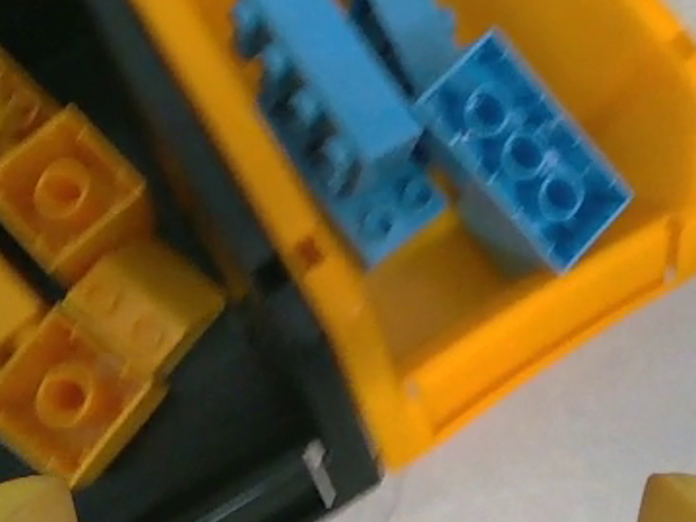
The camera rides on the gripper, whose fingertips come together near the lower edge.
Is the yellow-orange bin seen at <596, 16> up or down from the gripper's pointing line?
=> up
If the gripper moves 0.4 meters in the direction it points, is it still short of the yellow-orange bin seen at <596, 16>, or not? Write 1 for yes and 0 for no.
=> 0
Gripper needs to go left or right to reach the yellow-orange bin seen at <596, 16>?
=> right
